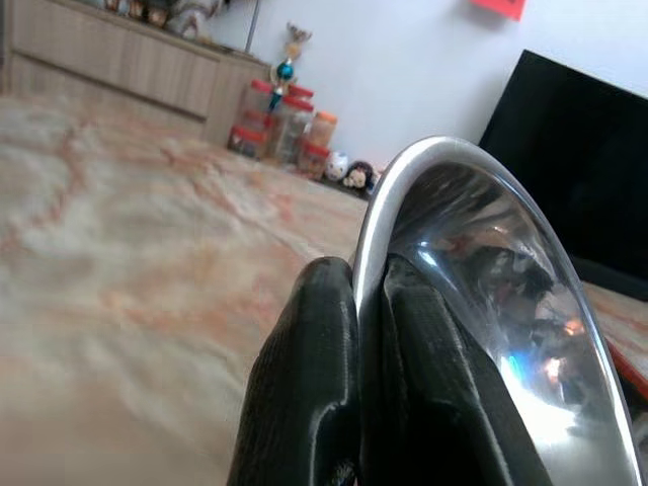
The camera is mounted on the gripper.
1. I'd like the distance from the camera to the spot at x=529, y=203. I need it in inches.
6.8 inches.
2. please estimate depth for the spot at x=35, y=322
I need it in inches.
9.8 inches.
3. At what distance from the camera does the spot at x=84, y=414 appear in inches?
8.2 inches.
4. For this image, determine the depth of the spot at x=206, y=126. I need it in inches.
44.8 inches.
